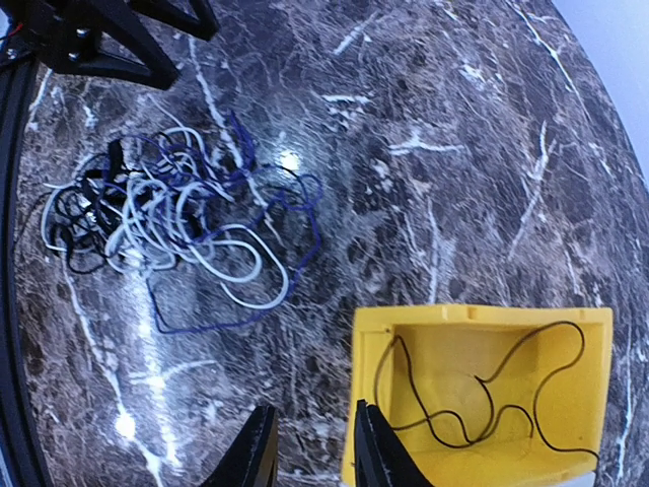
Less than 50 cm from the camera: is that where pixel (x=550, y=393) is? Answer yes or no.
yes
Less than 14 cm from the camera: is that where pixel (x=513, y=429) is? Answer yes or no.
no
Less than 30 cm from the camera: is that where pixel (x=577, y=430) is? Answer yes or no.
yes
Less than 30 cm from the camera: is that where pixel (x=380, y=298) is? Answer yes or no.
yes
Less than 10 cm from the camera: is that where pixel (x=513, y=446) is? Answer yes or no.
no
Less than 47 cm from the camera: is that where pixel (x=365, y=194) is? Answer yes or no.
yes
